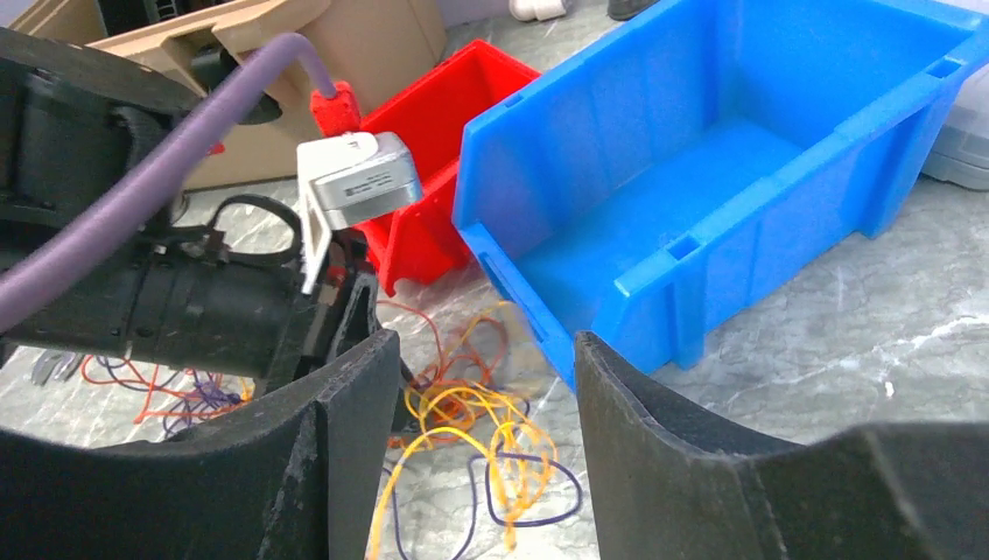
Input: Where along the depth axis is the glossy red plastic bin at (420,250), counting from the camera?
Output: 34.6 centimeters.
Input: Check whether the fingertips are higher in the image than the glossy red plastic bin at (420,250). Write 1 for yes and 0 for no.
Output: 0.
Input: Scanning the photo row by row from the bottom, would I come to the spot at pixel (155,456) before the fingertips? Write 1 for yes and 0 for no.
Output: 1.
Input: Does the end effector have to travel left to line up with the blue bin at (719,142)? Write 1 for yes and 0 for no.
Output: 0
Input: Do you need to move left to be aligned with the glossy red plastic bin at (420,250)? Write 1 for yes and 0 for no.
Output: 1
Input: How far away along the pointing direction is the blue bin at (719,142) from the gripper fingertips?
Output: 22.8 centimeters.
